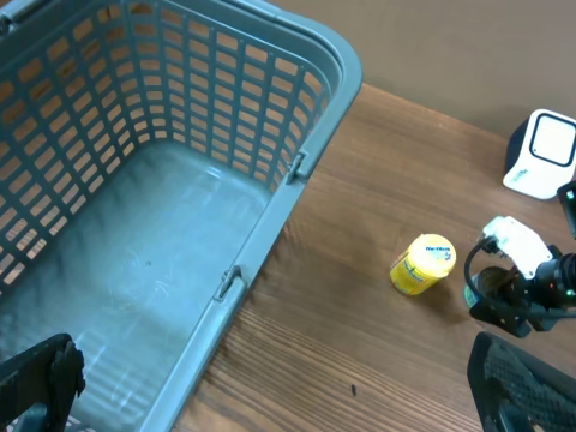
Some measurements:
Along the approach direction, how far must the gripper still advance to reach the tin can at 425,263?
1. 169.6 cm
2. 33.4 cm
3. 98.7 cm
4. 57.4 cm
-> 2
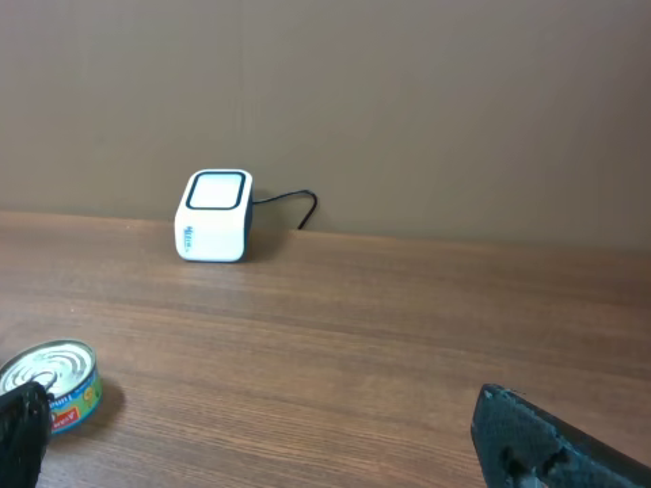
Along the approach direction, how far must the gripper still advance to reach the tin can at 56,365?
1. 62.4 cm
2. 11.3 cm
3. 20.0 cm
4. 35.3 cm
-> 3
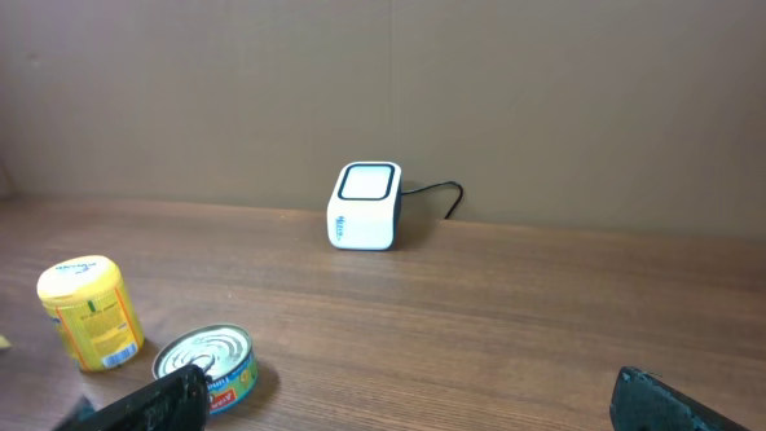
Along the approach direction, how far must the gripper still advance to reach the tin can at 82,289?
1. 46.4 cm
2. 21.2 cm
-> 2
